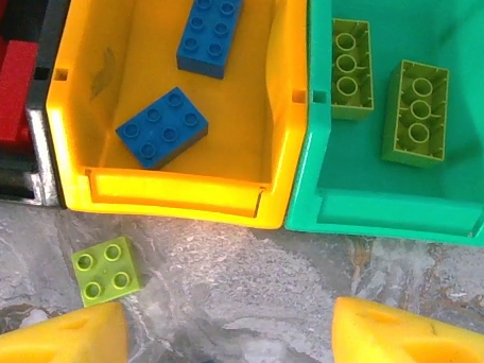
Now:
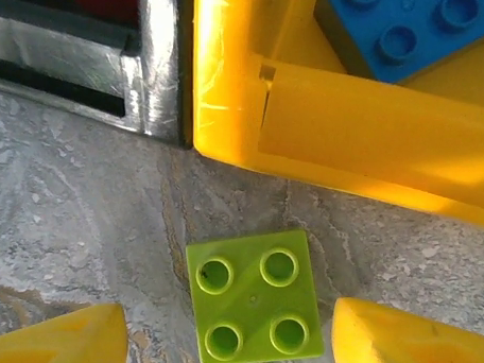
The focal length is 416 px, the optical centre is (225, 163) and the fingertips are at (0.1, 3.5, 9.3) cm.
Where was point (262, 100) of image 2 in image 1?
[88, 182]
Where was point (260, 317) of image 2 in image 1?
[108, 277]
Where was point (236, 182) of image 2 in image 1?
[95, 224]
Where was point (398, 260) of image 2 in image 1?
[176, 245]
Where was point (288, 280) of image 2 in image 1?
[117, 257]
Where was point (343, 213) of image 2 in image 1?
[149, 229]
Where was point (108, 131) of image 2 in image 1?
[25, 211]
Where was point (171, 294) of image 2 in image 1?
[69, 287]
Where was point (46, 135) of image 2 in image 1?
out of view
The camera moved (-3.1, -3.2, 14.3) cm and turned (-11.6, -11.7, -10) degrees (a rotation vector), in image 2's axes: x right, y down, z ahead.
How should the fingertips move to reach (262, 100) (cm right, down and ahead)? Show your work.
In image 1: (88, 182)
Lens distortion: small
With the camera's turn undone = (88, 182) rotated by (11.6, 11.7, 10) degrees = (182, 82)
Parallax in x = 182 - 262 = -80 px
Pixels from centre = 182 - 225 = -43 px
Depth = (focal length * move right - pixels from centre * move ahead) / parallax = (416 * (-3.1) - (-43) * 14.3) / (-80) = (-1289.6 - (-614.9)) / (-80) = -674.7 / (-80) = 8.4 cm
Right of the camera = (x - centre x) * depth / focal length = (262 - 225) * 8.4 / 416 = 0.7 cm
Down from the camera = (y - centre y) * depth / focal length = (100 - 163) * 8.4 / 416 = -1.3 cm
From the fingertips = (right, down, depth) - fingertips = (0.7, -1.3, 8.4) - (0.1, 3.5, 9.3) = (0.6, -4.8, -0.9) cm
Between the fingers? no
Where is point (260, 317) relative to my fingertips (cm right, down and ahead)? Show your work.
In image 1: (108, 277)
Lens distortion: small
With the camera's turn undone = (108, 277) rotated by (11.6, 11.7, 10) degrees = (188, 174)
Parallax in y = 174 - 317 = -143 px
Pixels from centre = 174 - 163 = 11 px
Depth = (focal length * move down - pixels from centre * move ahead) / parallax = (416 * (-3.2) - 11 * 14.3) / (-143) = (-1331.2 - 157.3) / (-143) = -1488.5 / (-143) = 10.4 cm
Right of the camera = (x - centre x) * depth / focal length = (260 - 225) * 10.4 / 416 = 0.9 cm
Down from the camera = (y - centre y) * depth / focal length = (317 - 163) * 10.4 / 416 = 3.9 cm
From the fingertips = (right, down, depth) - fingertips = (0.9, 3.9, 10.4) - (0.1, 3.5, 9.3) = (0.8, 0.4, 1.1) cm
Between the fingers? maybe
